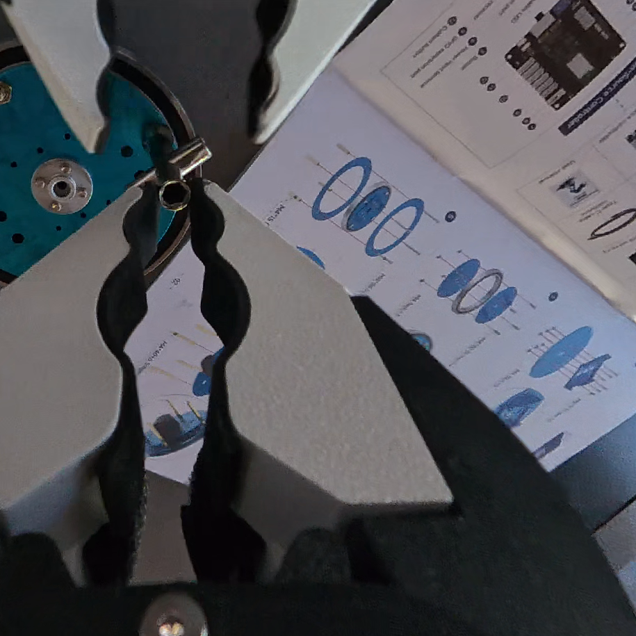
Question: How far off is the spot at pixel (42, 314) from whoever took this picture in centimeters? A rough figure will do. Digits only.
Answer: 8

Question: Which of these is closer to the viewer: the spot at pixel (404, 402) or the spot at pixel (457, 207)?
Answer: spot at pixel (404, 402)

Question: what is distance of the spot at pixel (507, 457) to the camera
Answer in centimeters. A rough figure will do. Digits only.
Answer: 8

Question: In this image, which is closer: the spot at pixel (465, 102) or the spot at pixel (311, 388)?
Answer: spot at pixel (311, 388)

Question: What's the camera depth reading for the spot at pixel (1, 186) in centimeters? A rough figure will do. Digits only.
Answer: 16

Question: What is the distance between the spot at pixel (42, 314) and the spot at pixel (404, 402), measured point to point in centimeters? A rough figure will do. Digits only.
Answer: 6

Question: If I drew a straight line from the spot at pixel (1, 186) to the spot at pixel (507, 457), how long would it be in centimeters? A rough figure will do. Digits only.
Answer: 16

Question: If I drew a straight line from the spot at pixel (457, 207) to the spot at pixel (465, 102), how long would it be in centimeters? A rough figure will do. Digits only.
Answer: 5

